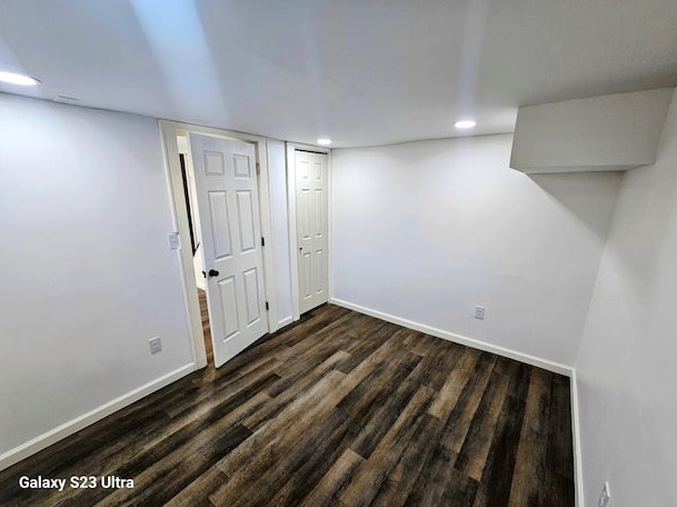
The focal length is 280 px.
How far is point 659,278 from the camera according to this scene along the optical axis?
1.10m

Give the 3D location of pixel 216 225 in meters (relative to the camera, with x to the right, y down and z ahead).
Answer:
(-1.06, -0.24, 2.47)

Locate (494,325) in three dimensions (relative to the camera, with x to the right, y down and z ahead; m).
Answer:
(1.55, 0.72, 2.78)

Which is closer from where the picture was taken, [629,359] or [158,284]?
[629,359]

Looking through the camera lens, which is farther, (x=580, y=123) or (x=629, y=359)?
(x=580, y=123)

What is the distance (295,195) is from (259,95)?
71.5 inches

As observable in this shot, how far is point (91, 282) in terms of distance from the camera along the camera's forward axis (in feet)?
6.18

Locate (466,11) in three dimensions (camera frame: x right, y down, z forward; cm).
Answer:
(33, -62, 74)

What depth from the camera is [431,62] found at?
1.04 meters

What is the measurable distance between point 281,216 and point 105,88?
1.89 meters

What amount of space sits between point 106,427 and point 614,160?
3.48m

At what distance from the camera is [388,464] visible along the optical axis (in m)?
1.70

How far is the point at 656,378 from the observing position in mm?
954

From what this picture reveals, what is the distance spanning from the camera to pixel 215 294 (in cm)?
251

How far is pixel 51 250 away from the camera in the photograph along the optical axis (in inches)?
67.6

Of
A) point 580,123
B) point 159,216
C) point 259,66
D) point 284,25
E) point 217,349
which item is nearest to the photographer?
point 284,25

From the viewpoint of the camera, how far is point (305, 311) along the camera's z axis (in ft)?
12.2

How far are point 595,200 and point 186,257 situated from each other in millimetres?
3238

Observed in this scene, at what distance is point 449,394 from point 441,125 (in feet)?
6.92

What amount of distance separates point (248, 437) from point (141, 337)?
1112 millimetres

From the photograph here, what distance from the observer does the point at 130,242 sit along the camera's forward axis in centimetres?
202

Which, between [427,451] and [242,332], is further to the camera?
[242,332]

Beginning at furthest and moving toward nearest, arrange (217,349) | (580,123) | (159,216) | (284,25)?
(217,349) → (159,216) → (580,123) → (284,25)
